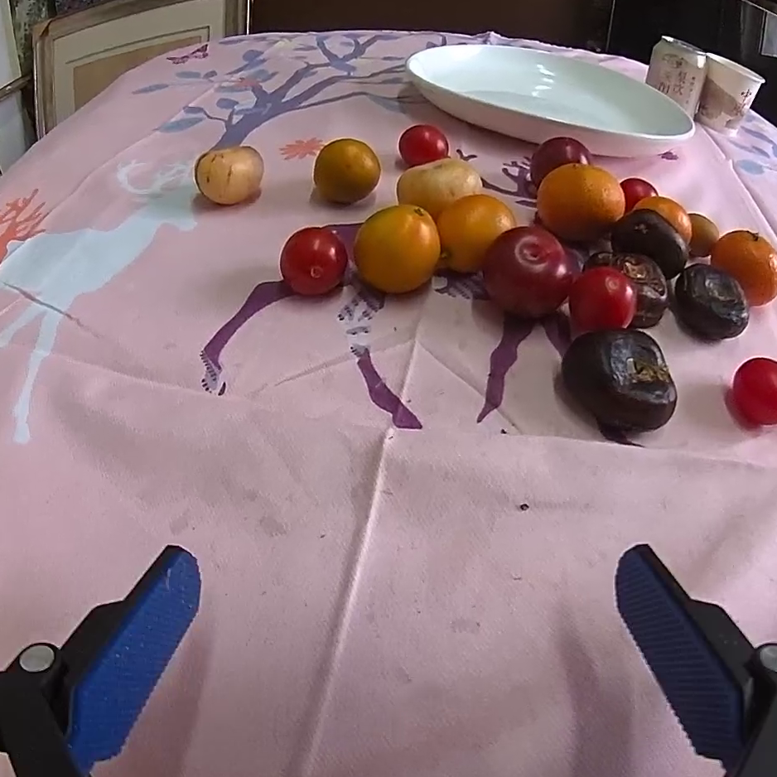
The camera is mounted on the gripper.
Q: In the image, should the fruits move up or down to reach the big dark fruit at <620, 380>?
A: down
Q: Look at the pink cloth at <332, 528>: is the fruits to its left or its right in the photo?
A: right
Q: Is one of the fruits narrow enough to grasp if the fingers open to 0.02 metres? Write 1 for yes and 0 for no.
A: 0
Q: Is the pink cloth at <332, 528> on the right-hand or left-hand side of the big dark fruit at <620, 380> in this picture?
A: left
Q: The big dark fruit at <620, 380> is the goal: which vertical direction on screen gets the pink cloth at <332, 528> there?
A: up
